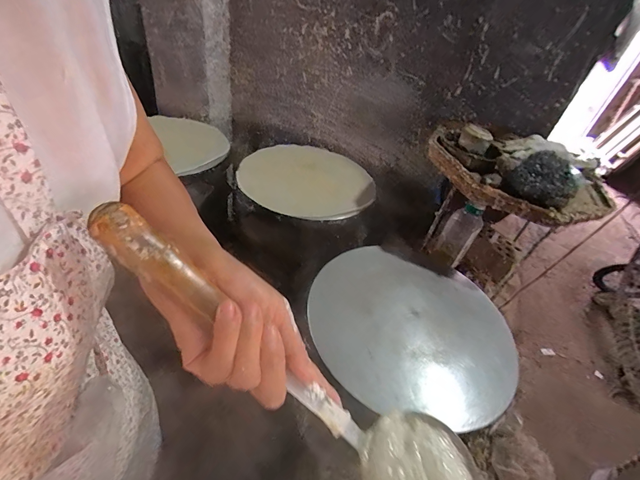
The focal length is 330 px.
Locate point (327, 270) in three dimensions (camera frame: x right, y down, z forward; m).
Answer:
(0.015, 0.060, 0.637)

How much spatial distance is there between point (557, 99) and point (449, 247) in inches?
17.55

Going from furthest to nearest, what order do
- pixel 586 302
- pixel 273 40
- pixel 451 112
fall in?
pixel 586 302 > pixel 273 40 > pixel 451 112

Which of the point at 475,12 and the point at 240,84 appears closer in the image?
the point at 475,12

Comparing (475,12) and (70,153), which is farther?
(475,12)

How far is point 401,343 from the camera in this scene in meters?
0.56

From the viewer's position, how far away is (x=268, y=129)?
1245 mm

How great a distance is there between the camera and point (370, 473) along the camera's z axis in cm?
26.9

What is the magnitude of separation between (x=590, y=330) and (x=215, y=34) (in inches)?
102.61

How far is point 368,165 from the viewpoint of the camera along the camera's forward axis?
1.14m

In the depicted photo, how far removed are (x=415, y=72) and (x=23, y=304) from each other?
3.387ft

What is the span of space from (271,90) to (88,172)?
3.530 feet

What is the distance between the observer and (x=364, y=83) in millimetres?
1019

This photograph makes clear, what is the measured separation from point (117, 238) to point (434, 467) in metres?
0.30

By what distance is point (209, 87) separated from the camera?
113.0cm

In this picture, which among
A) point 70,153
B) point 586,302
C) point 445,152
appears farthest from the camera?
point 586,302

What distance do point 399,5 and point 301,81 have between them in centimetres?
36.8

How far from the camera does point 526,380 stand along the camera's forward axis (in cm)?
147.7

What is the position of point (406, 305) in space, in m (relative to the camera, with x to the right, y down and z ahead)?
(0.162, 0.122, 0.611)

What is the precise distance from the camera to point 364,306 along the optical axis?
602mm

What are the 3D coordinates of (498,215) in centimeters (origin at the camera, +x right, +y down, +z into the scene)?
(51.0, -6.9, 93.1)

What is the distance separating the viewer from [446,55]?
88.1 cm
